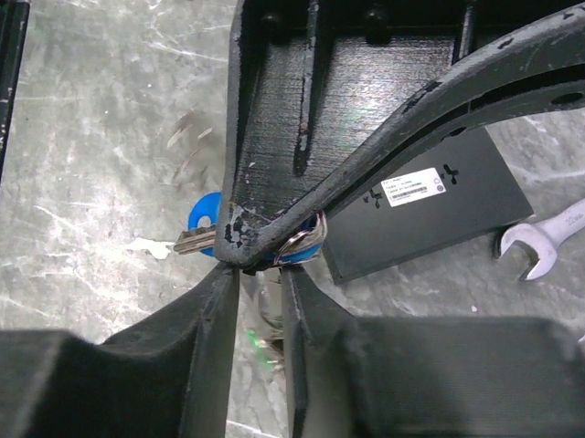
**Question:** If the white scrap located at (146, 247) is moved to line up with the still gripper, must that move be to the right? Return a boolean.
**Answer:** True

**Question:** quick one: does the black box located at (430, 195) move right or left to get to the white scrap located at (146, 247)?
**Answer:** left

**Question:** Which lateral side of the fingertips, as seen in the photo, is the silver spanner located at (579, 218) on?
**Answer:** right

